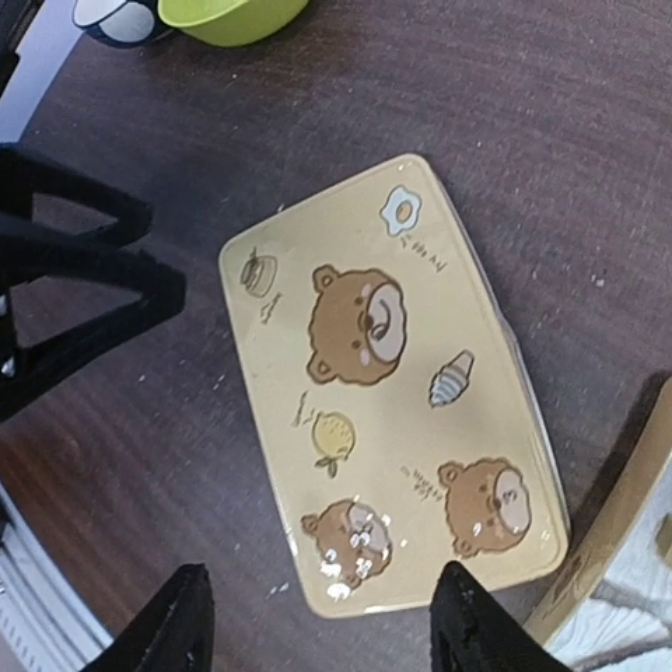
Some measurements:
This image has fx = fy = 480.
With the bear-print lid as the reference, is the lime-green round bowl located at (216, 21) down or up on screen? up
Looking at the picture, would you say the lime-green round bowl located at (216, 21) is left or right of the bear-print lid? left
